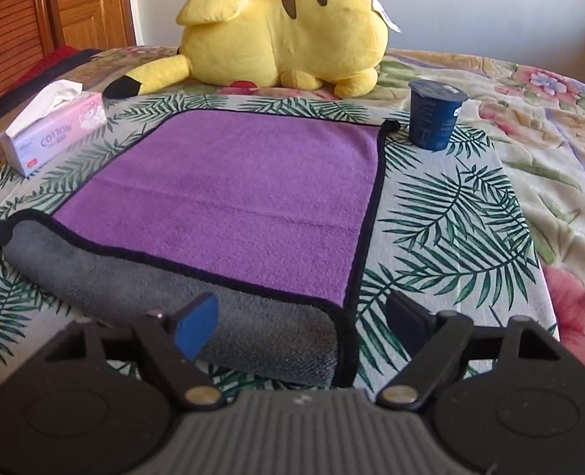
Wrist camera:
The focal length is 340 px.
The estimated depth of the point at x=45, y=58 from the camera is 634 mm.
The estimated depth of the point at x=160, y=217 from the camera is 259 mm.
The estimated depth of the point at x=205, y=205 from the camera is 269 mm.
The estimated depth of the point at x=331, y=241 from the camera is 236 mm.
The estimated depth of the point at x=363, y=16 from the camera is 432 mm.
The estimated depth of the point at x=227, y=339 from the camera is 162 mm.
